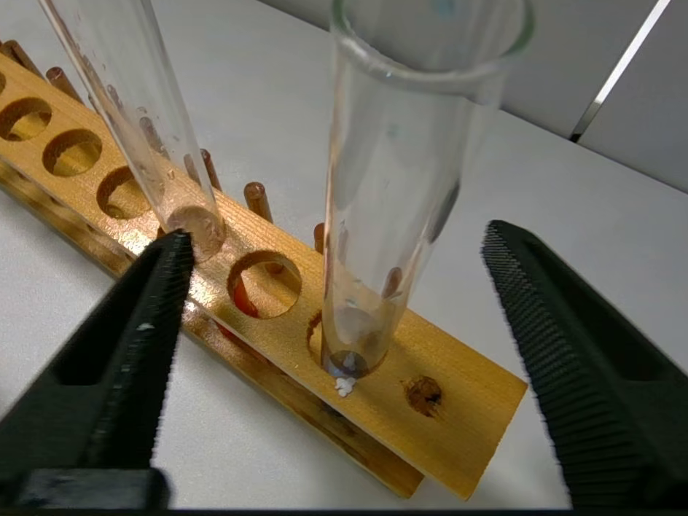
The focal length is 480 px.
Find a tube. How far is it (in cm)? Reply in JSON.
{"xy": [106, 25], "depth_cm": 8.1}
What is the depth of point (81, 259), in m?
0.250
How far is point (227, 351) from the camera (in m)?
0.209
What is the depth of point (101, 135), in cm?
17.3
